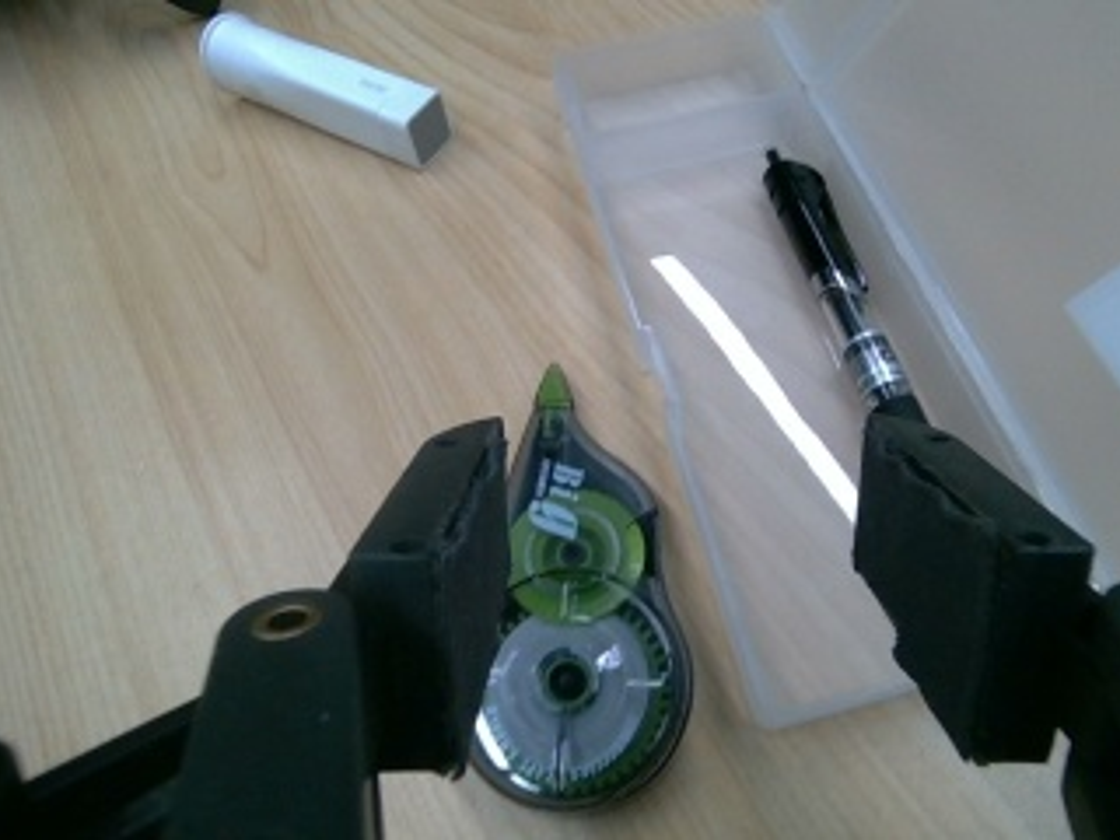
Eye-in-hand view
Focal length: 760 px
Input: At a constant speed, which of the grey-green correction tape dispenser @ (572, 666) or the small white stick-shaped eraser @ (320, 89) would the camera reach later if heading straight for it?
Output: the small white stick-shaped eraser
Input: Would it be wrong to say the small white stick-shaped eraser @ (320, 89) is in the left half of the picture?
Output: no
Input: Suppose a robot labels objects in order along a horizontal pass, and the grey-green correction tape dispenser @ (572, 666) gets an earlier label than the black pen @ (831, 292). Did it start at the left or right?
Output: left
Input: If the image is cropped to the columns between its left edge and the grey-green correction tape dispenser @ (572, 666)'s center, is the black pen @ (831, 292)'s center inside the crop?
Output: no
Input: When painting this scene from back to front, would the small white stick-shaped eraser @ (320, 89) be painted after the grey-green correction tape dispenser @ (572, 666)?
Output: no
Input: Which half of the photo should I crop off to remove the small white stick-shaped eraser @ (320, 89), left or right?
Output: left
